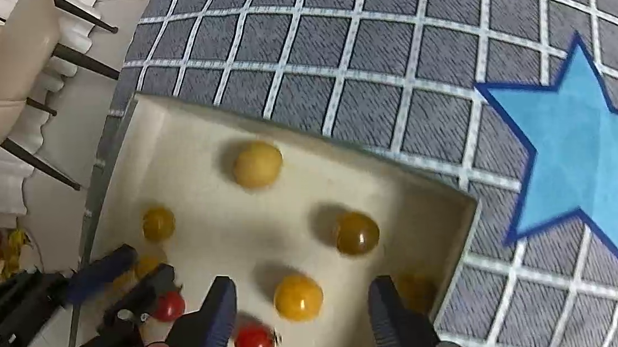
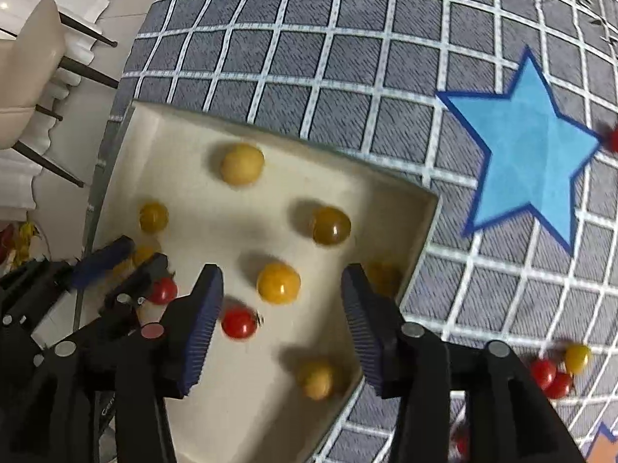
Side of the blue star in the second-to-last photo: right.
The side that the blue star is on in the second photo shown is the right.
